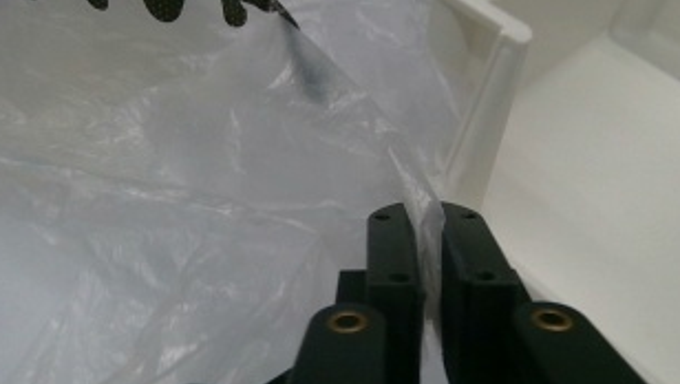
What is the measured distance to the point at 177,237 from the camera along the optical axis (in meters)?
0.174

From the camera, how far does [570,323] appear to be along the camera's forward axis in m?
0.065

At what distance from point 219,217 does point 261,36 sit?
3.95 inches

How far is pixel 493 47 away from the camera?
0.118 metres

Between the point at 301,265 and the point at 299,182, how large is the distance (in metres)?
0.037

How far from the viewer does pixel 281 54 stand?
8.93 inches

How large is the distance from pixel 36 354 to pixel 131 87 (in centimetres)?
12.4

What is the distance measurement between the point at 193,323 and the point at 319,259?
0.148ft

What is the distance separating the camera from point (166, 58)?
23.3 cm

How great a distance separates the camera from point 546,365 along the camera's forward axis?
0.058 metres

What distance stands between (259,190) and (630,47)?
21.1 centimetres

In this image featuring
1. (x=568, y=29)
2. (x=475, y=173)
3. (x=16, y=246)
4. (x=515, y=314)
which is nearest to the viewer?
(x=515, y=314)

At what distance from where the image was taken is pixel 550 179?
19.1cm

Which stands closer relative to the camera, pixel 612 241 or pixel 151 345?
pixel 151 345

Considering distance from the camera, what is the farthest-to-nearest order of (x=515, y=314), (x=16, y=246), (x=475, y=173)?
(x=16, y=246)
(x=475, y=173)
(x=515, y=314)

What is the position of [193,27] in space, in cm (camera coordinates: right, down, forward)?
(-7.0, -7.9, 24.1)

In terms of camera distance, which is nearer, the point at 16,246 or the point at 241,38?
the point at 16,246

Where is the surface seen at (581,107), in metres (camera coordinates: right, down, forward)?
(0.114, -0.040, 0.218)

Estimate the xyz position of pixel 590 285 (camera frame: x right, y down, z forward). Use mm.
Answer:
(90, 34, 163)

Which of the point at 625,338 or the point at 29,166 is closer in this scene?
the point at 625,338

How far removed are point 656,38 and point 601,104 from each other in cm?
6.9

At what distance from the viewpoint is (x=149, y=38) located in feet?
0.783

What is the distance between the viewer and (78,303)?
15.7 centimetres
